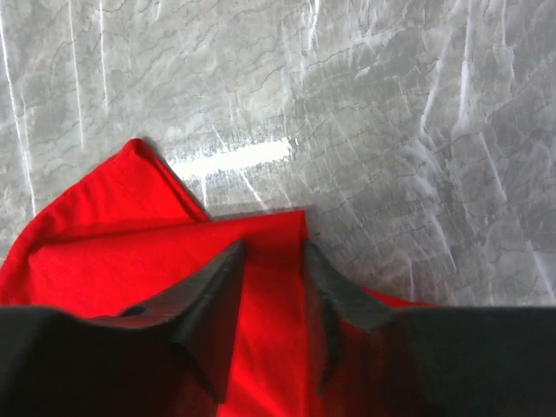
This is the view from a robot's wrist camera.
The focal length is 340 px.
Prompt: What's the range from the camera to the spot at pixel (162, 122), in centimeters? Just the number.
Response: 15.6

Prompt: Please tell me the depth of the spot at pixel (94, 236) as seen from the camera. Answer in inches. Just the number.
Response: 7.0

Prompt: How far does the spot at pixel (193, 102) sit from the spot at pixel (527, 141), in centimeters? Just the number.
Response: 13.1

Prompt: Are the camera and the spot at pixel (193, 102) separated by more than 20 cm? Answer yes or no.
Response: No.

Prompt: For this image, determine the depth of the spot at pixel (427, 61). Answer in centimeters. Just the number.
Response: 12.0

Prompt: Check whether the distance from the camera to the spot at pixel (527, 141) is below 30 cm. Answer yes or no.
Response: Yes.

